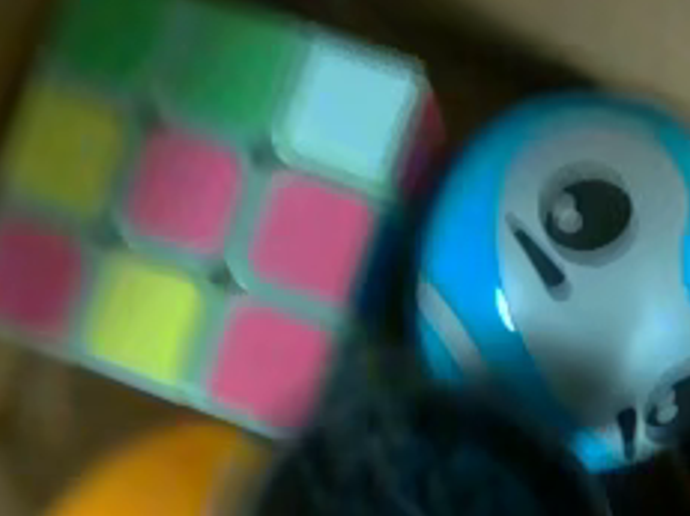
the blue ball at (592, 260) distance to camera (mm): 140
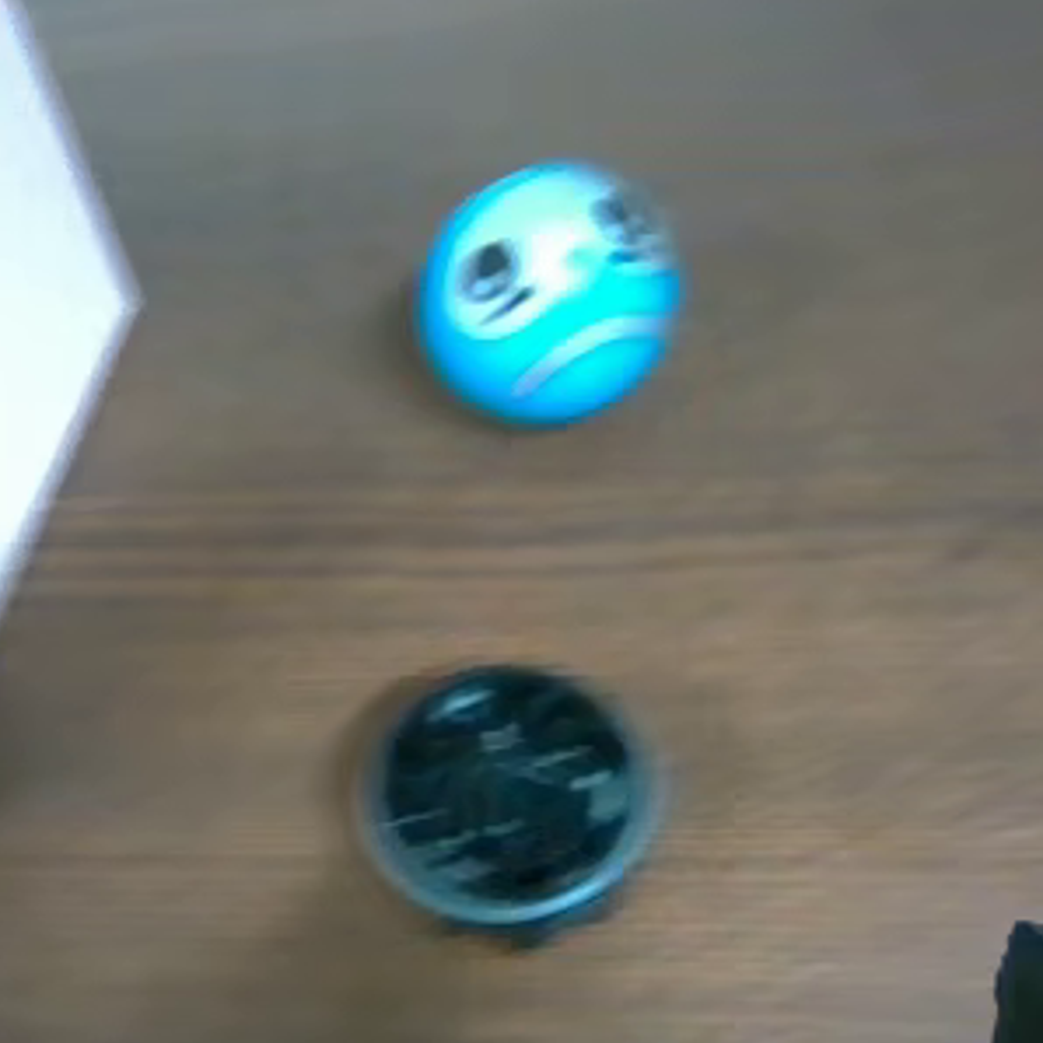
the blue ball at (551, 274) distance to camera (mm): 251
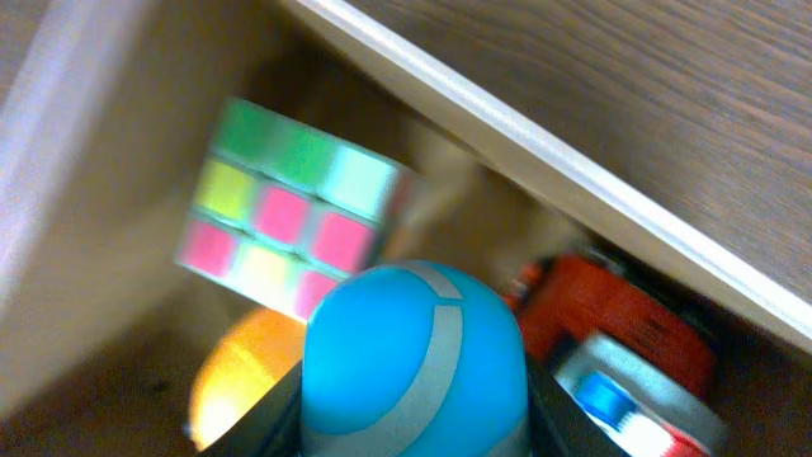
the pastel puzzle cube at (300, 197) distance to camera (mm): 126
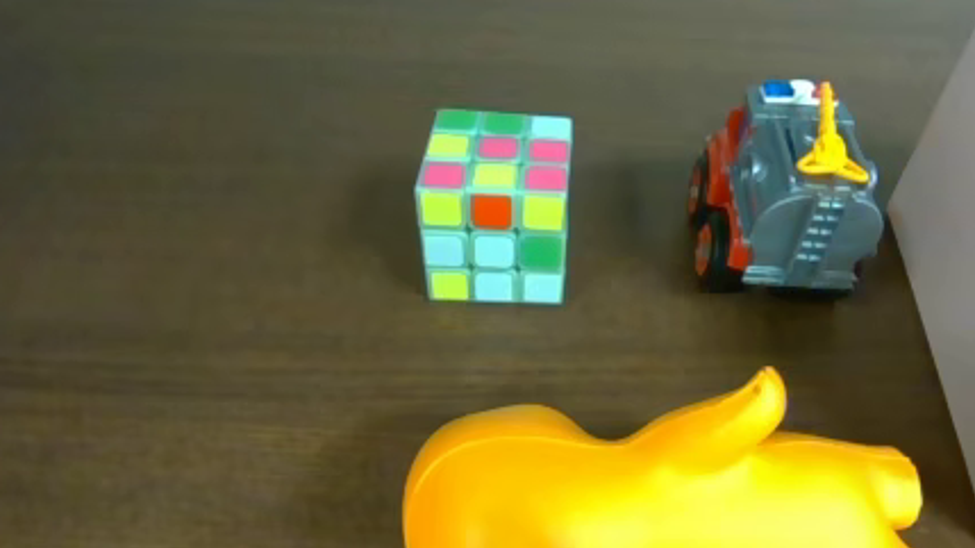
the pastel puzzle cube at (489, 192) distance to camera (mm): 262
